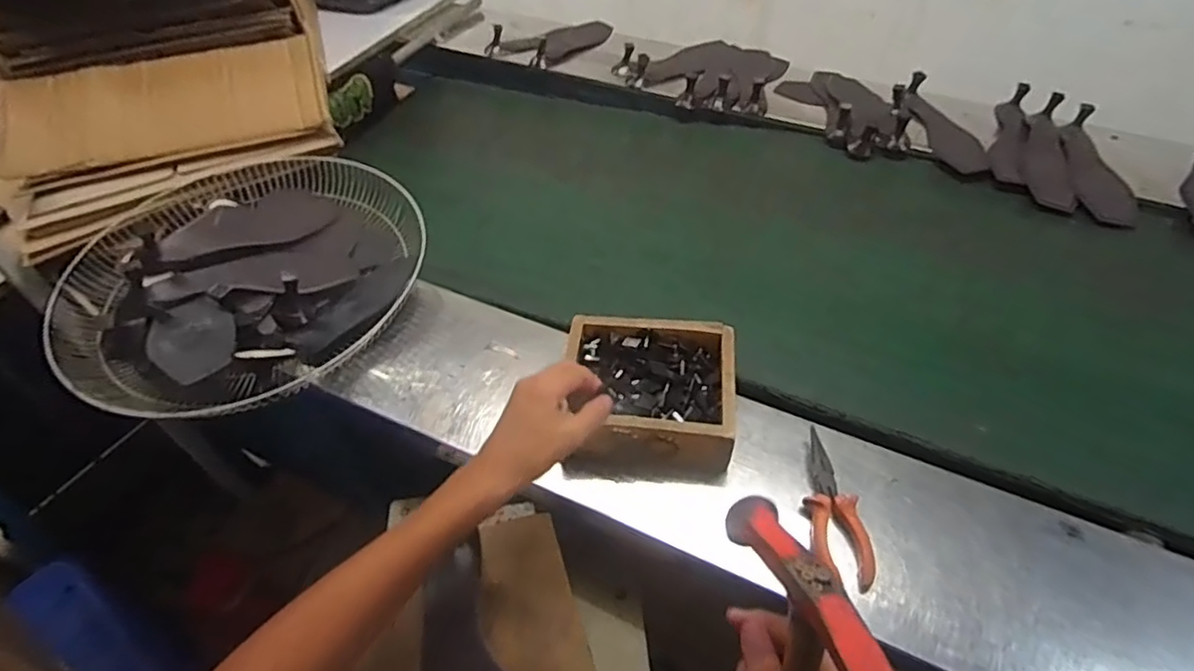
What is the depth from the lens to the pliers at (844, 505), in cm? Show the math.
Edges: (812, 426), (864, 593)
Real span across the view ≈ 17.2 cm
Span in pixels = √((864 − 812)² + (593 − 426)²) = 175 px
Focal length ≈ 620 px
Distance from the camera = focal length × real span ÷ span in pixels = 620 × 17.2 ÷ 175 = 60.9 cm
